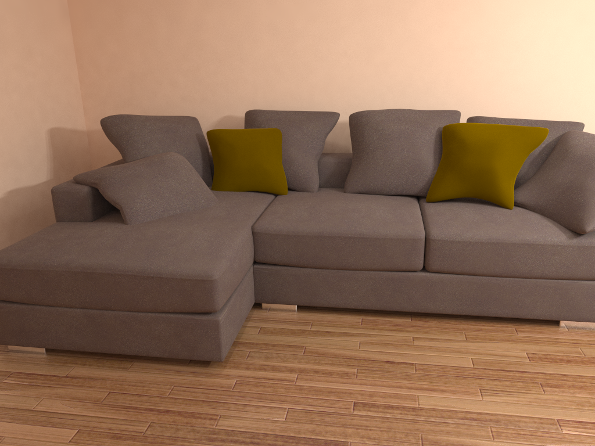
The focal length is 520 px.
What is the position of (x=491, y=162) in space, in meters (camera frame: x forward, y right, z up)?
(3.12, 1.18, 0.36)

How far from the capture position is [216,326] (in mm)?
2494

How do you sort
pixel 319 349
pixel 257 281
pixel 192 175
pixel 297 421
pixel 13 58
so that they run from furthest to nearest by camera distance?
pixel 13 58
pixel 192 175
pixel 257 281
pixel 319 349
pixel 297 421

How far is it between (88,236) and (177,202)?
0.57m

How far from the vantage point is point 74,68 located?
4.34m

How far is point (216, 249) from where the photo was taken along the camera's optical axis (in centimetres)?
265

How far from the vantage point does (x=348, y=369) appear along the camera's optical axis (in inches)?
101

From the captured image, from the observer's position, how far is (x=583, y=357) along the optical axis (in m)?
2.62

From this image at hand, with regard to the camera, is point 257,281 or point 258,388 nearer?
point 258,388

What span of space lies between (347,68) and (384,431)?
280 cm

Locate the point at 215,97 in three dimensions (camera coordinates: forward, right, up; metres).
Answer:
(4.27, -0.68, 1.04)

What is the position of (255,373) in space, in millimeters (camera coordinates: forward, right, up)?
(2556, -206, -745)

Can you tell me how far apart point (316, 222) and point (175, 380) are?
1160 millimetres

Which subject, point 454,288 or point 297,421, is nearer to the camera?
point 297,421

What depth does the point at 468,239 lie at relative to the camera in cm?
281

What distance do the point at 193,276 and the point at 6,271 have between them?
38.9 inches

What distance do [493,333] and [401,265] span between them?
24.6 inches

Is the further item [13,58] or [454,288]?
[13,58]

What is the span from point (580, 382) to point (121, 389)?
2.17 m

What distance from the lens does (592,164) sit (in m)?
2.83

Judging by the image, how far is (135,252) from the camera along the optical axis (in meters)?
2.59

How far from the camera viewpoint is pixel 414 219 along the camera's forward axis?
3.03 m

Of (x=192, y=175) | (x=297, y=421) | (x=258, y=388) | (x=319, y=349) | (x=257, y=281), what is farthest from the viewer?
(x=192, y=175)
